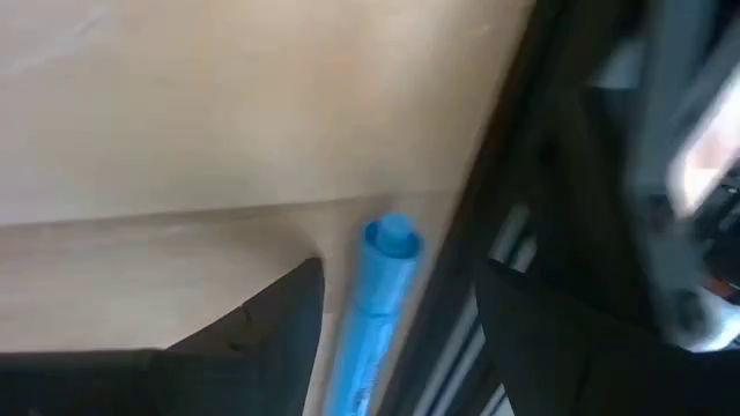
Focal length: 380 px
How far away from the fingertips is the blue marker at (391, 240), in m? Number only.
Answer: 0.014
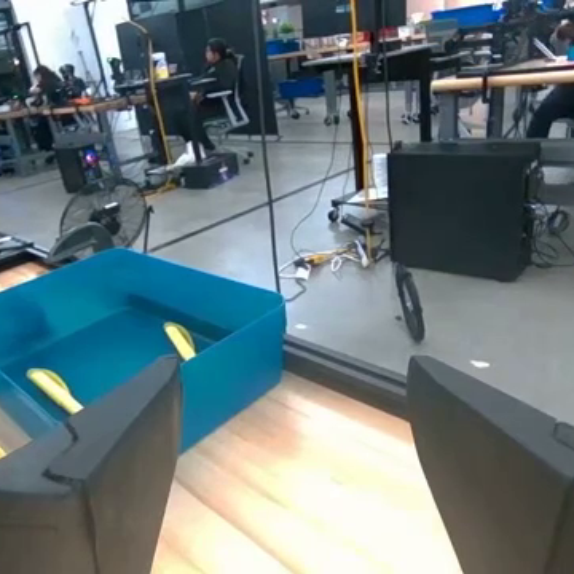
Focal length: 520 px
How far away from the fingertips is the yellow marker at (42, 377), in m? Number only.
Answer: 0.373
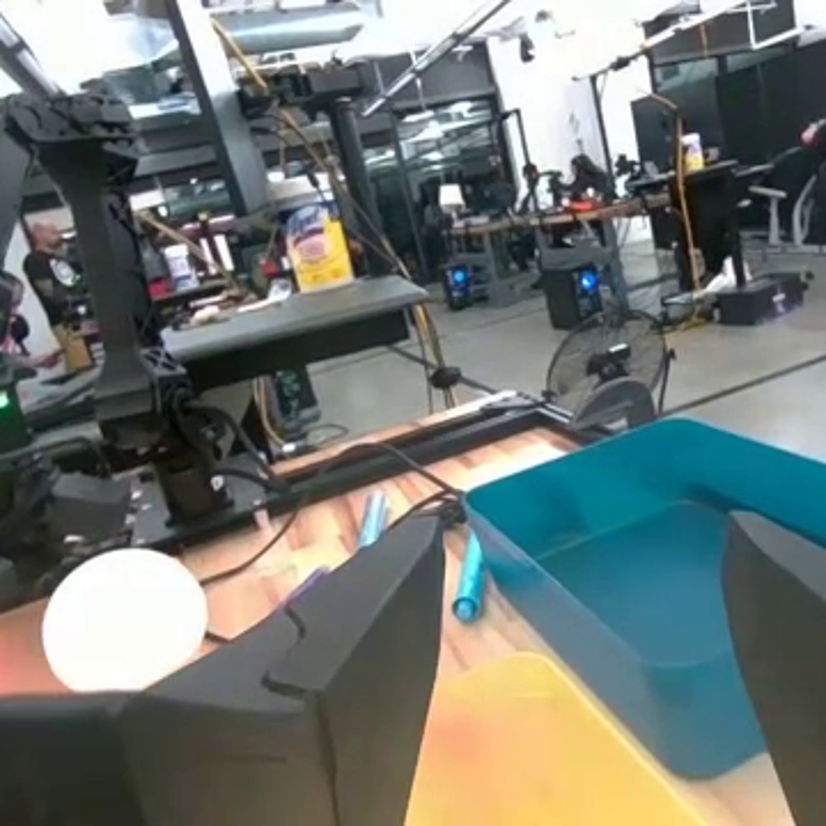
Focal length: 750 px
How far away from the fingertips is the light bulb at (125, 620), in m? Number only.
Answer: 0.245
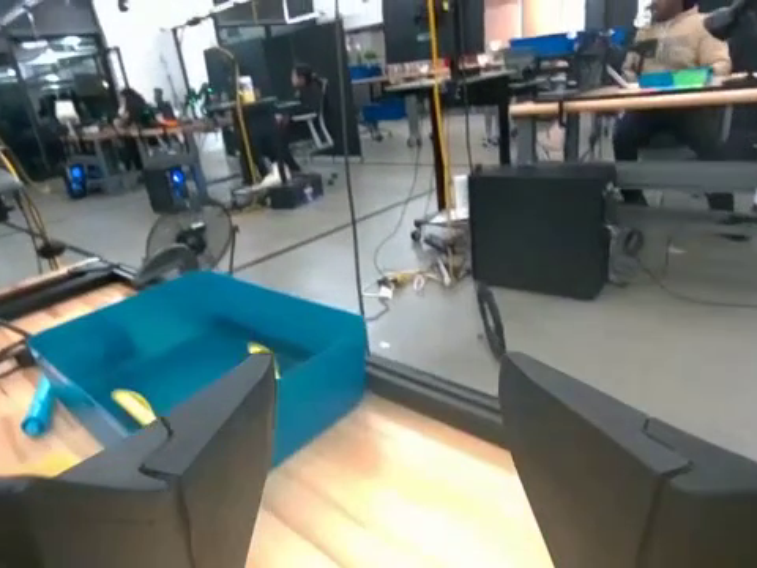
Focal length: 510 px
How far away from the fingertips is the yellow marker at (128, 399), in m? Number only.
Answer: 0.379
